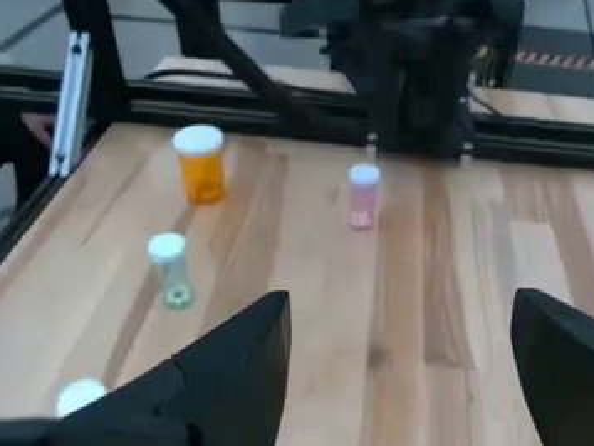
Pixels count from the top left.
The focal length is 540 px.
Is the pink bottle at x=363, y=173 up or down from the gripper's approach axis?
To aim directly at the pink bottle at x=363, y=173, the end effector must shift, in its own frame, down.

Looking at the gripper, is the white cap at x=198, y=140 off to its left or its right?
From the hand's current position, the white cap at x=198, y=140 is to the left.

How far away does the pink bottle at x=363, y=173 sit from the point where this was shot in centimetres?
Looking through the camera, the pink bottle at x=363, y=173 is about 49.5 cm away.

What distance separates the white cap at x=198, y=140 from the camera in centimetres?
From the viewpoint of this photo, the white cap at x=198, y=140 is 51.2 cm away.

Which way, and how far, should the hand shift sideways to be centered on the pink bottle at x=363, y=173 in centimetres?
For the fingers to line up with the pink bottle at x=363, y=173, the hand should shift 0.3 cm left.

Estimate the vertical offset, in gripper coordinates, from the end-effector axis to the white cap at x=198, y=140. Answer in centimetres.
The up/down offset of the white cap at x=198, y=140 from the tool axis, in the gripper frame, is 5.4 cm down.

